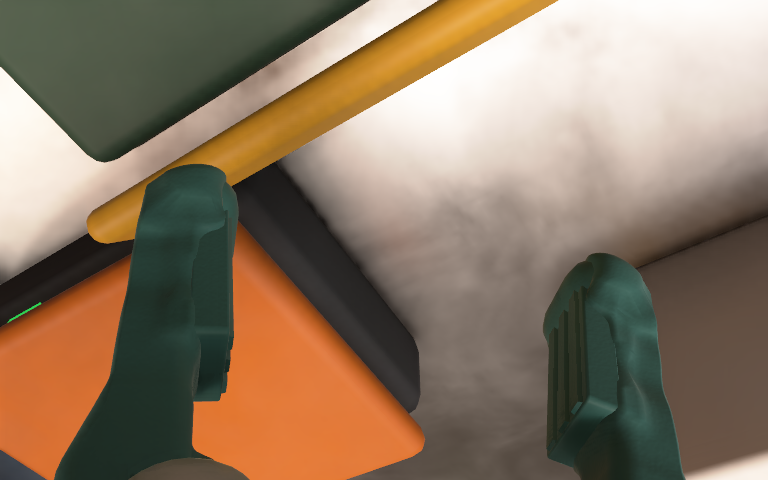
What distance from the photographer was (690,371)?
211mm

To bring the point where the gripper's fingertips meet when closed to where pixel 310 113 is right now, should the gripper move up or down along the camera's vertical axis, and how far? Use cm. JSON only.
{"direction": "up", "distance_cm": 3.1}

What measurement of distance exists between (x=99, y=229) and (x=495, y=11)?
0.358 feet

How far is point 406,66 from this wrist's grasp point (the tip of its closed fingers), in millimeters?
40

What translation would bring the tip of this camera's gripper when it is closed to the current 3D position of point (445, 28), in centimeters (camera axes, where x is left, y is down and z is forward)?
(-0.9, -4.6, -0.1)

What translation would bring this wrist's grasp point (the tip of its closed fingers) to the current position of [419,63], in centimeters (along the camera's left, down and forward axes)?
(-0.4, -4.1, 0.5)

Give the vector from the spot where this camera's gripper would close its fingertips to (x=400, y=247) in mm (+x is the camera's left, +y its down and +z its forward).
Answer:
(-4, 0, 135)

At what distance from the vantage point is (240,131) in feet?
0.45

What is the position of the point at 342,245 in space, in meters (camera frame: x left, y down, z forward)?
(0.018, 0.002, 0.258)

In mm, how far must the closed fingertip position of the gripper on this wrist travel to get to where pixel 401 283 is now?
148

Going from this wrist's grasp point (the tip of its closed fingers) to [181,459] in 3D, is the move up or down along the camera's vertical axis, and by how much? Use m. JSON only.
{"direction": "down", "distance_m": 0.021}

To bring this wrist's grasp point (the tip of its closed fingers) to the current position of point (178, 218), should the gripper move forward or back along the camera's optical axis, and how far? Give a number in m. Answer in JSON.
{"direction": "back", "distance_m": 0.023}

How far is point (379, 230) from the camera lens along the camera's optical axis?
0.830ft

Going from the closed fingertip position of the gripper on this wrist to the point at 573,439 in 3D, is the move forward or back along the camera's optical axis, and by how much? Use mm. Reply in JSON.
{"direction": "back", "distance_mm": 27}

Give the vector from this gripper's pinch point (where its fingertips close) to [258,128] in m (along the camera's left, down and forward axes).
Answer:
(0.032, -0.028, 0.014)

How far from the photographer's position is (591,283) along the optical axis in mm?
114

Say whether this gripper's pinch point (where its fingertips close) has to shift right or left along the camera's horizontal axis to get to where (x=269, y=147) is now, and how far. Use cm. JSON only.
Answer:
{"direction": "left", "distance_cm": 3.0}

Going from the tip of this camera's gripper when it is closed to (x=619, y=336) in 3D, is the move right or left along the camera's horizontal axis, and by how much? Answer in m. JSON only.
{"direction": "right", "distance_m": 0.038}

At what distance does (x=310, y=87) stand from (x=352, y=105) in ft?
0.03
